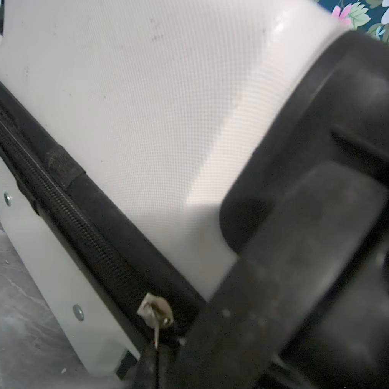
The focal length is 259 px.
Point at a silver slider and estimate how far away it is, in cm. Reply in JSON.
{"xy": [156, 315], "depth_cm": 10.2}
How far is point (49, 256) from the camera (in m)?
0.190
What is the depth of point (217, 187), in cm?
9.2
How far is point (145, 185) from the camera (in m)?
0.110
